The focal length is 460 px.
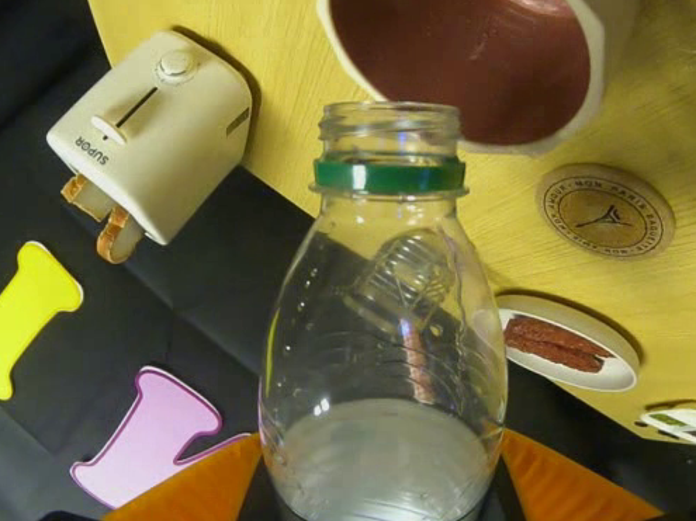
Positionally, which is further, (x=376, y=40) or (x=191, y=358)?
(x=191, y=358)

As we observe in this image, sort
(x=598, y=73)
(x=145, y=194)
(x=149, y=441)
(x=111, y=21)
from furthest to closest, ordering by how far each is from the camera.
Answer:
(x=149, y=441) > (x=111, y=21) > (x=145, y=194) > (x=598, y=73)

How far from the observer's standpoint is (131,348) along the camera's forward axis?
631 millimetres

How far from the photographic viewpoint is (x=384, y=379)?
0.292 ft

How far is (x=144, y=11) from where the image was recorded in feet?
1.184

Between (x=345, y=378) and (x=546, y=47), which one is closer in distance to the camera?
(x=345, y=378)

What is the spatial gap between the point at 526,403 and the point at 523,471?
2.119 feet

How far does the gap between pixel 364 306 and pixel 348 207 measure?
2.3cm

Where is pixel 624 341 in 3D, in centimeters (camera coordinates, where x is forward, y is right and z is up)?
(37.3, 25.9, -9.1)

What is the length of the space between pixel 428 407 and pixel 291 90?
1.145 ft

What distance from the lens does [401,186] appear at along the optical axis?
0.086m

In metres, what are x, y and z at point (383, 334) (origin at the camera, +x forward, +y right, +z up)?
(0.089, 0.007, -0.017)

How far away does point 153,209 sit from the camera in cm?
37.5

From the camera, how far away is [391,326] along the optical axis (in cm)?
8.9

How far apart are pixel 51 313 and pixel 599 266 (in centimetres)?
76.0

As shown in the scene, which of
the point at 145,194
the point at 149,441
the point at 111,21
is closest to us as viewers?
the point at 145,194

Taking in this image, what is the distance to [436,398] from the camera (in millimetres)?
90

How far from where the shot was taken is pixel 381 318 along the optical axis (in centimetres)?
8.9

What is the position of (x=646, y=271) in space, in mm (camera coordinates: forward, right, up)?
(297, 224, -11)

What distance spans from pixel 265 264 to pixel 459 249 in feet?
1.937

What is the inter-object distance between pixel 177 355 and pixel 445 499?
2.013 feet

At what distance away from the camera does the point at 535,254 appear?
1.236ft

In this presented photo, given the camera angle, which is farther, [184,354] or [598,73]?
[184,354]
